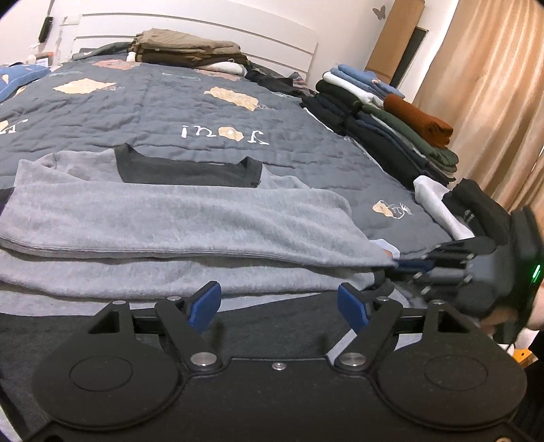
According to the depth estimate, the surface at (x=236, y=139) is 20 inches from the camera.
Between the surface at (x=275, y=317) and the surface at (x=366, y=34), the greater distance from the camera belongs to the surface at (x=366, y=34).
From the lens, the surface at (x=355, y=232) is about 13 inches away.
